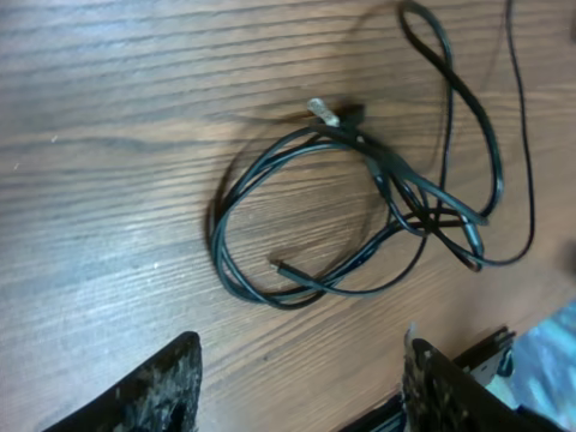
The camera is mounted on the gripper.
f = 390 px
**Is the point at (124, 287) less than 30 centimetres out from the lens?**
Yes.

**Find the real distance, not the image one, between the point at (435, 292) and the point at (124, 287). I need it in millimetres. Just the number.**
329

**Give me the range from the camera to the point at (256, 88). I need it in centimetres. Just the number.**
22.1

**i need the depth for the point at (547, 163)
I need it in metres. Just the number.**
0.449

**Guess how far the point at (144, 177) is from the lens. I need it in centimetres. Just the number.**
20.9

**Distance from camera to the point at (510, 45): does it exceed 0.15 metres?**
Yes.

